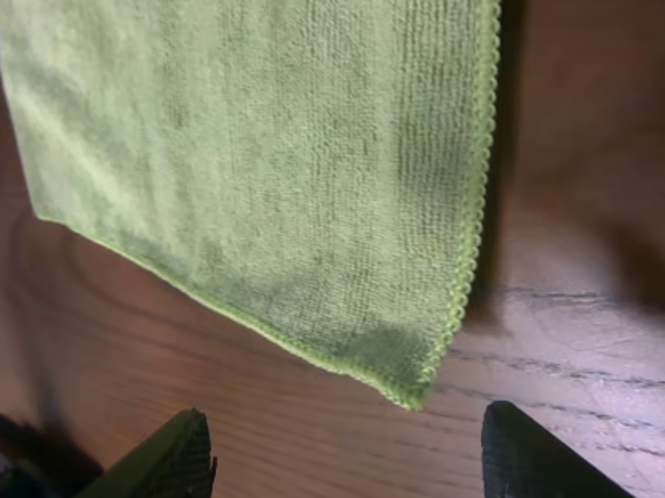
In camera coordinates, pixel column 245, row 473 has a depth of 9 in.
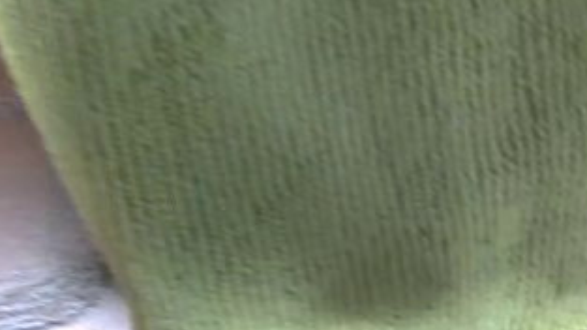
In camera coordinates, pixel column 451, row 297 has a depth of 4 in.
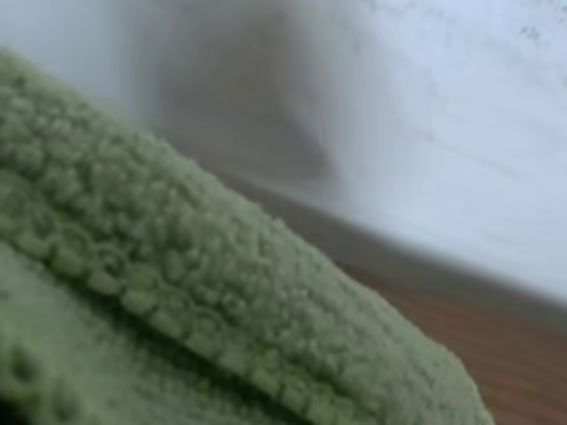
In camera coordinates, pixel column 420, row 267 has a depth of 15 in.
